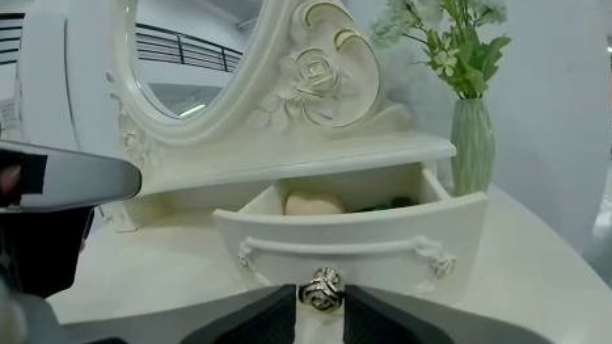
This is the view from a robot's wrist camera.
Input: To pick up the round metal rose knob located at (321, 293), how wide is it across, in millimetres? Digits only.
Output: 18
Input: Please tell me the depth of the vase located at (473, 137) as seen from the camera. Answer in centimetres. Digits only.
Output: 18.5
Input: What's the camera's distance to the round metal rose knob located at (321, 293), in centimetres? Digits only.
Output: 8.0
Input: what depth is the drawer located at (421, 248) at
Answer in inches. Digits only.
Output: 3.1
